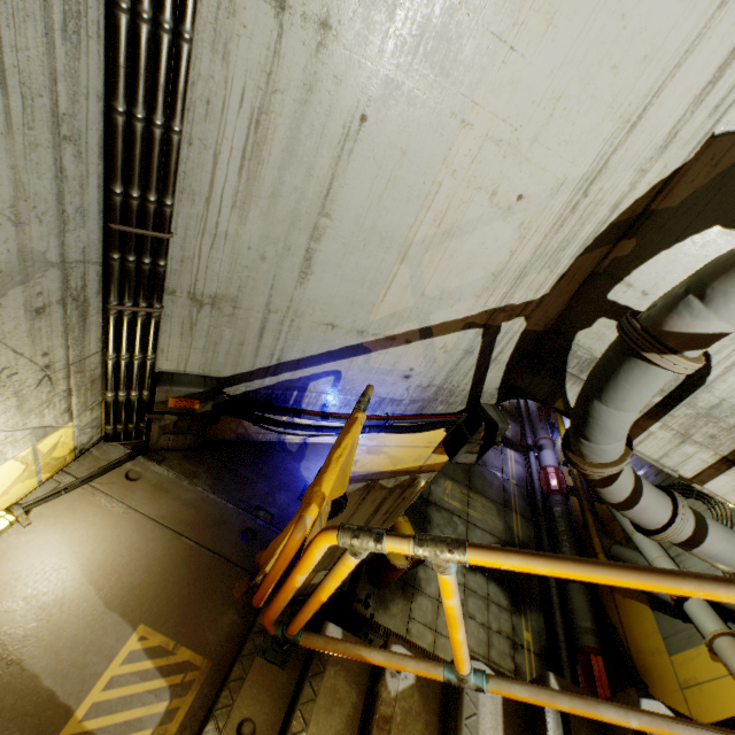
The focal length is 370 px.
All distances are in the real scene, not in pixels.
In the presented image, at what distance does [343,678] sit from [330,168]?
3.16 meters

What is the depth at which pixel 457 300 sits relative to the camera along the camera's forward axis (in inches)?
134

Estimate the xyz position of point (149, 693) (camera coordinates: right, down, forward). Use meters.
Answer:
(-1.30, 1.94, 2.20)

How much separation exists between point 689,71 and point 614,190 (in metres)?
0.80

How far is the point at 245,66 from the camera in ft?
6.22

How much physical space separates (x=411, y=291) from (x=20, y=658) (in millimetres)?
3480

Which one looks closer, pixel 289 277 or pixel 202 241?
pixel 202 241

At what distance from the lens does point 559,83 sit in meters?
2.40

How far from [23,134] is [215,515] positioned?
274 centimetres

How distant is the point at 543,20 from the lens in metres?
2.14

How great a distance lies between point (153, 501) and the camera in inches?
119

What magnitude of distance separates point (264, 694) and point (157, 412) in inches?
82.5

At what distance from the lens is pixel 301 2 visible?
1.80m

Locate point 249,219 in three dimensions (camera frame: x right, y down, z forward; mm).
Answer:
(-770, -965, 2404)

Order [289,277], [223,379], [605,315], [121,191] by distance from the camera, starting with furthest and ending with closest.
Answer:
1. [605,315]
2. [223,379]
3. [289,277]
4. [121,191]

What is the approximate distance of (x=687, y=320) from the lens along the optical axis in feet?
8.73

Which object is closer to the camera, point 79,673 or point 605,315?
point 79,673

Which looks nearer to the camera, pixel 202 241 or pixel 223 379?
pixel 202 241

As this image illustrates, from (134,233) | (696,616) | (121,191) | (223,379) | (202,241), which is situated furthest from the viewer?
(696,616)

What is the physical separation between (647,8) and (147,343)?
12.9ft

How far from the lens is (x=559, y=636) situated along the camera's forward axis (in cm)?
1014

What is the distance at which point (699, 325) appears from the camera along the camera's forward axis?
263 centimetres

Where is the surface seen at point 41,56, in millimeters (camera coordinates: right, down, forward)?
(-1320, -1260, 1490)
